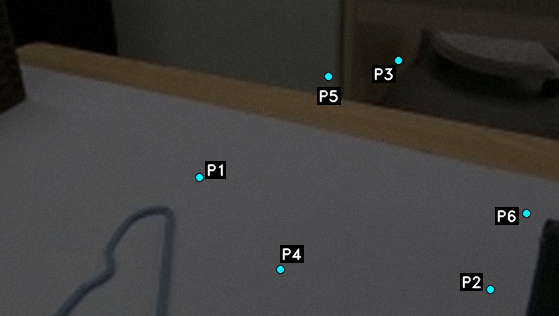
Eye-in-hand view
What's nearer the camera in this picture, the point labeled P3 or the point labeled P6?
The point labeled P6.

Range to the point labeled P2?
Around 340 millimetres.

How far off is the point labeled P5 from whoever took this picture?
Around 1648 millimetres.

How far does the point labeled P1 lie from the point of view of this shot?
Around 446 millimetres.

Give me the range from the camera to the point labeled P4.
Around 357 millimetres.

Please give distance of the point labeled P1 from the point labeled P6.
Around 217 millimetres.

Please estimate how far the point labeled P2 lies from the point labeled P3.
Around 1651 millimetres.

